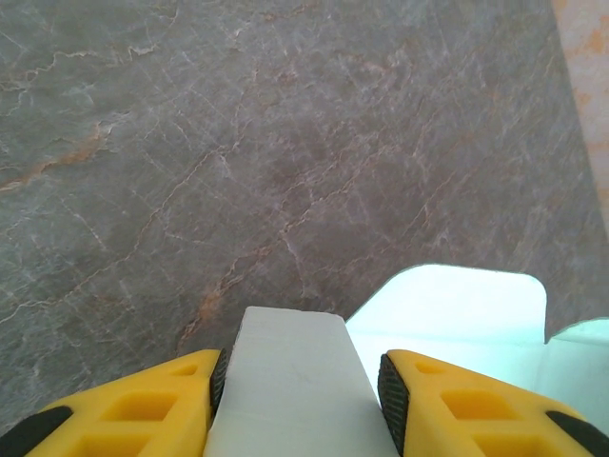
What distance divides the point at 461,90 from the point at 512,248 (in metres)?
0.166

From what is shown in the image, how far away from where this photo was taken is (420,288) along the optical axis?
16.7 centimetres

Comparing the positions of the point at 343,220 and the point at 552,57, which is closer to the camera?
the point at 343,220

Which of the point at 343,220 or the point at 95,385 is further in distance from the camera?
the point at 343,220

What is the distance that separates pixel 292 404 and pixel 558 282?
0.456m

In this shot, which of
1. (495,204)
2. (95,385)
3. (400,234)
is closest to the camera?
(95,385)

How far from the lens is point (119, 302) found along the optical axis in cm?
18.2

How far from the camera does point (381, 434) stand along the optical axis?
0.266ft

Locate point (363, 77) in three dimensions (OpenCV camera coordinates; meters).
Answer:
(0.049, -0.117, 0.287)

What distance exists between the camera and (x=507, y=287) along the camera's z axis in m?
0.172

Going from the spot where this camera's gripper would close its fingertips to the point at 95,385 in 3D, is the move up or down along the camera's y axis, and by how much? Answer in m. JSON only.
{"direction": "down", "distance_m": 0.038}

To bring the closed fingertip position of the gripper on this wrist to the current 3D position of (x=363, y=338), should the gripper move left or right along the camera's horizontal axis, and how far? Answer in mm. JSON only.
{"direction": "right", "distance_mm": 28}

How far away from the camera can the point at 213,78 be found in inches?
8.67

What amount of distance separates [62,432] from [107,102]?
17.2 centimetres

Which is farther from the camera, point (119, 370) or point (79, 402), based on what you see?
point (119, 370)

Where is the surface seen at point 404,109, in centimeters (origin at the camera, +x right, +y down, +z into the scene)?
(8.7, -9.9, 31.1)

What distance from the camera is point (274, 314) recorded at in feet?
0.524

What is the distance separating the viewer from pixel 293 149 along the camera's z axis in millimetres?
246

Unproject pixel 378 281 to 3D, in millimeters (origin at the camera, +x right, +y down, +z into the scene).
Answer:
(58, 38, 276)

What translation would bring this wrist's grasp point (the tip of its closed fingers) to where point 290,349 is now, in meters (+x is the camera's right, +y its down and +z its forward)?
(-0.004, 0.004, 0.027)

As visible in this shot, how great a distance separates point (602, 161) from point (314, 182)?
1.728 ft

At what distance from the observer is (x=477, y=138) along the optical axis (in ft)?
1.201

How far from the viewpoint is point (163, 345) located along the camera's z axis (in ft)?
0.626

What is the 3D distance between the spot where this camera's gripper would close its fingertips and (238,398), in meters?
0.018

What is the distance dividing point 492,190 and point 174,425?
38.1 centimetres

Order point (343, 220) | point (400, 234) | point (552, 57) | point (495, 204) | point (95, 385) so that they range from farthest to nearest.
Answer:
1. point (552, 57)
2. point (495, 204)
3. point (400, 234)
4. point (343, 220)
5. point (95, 385)

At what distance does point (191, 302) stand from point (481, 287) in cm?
14.4
